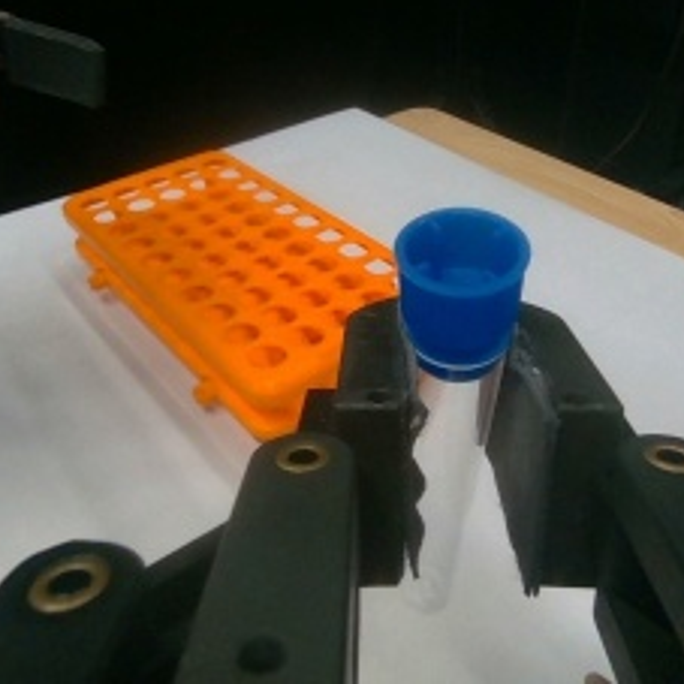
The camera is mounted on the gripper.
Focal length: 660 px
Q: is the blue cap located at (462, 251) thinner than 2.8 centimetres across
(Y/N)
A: Y
